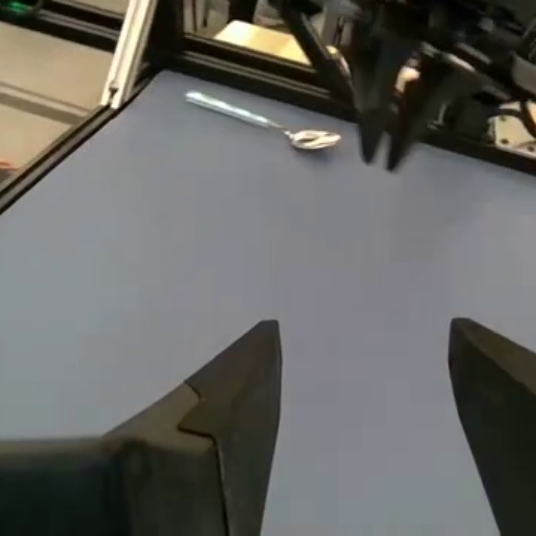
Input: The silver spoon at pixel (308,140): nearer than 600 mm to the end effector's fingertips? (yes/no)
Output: Yes.
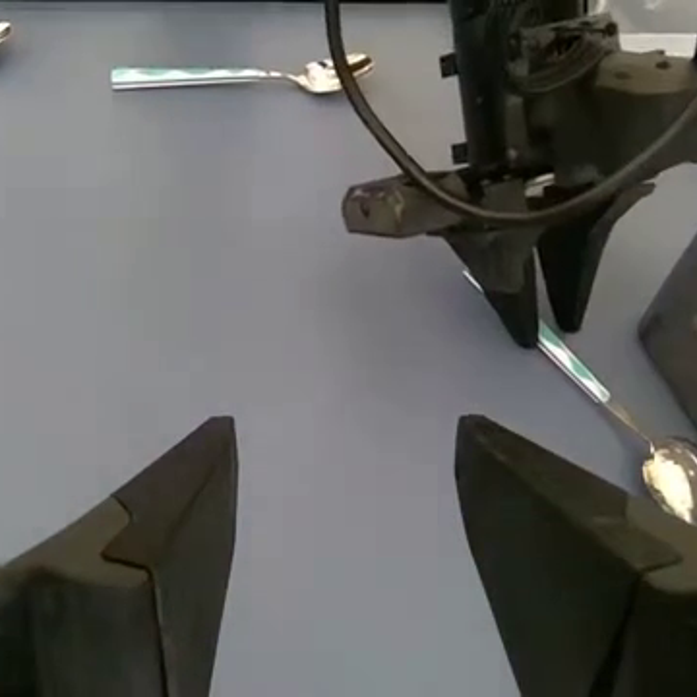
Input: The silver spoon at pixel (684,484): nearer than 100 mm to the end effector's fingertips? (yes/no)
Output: No.
